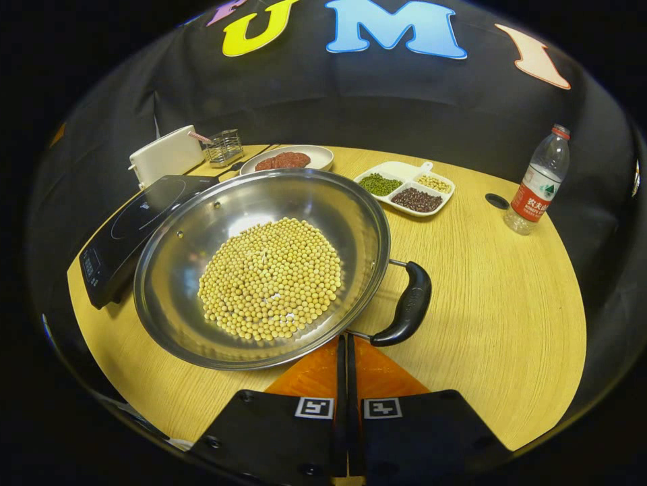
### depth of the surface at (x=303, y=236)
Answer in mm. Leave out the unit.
261

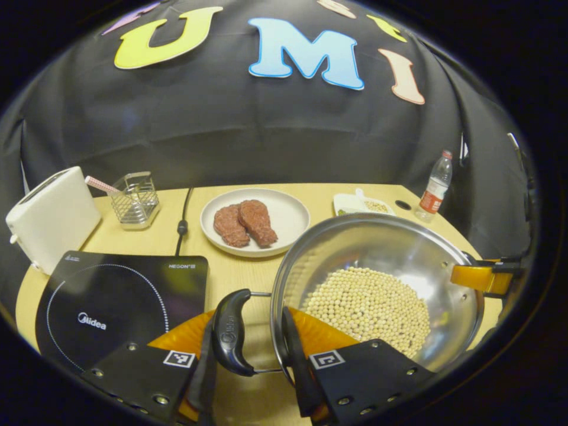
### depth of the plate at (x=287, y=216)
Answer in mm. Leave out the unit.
418

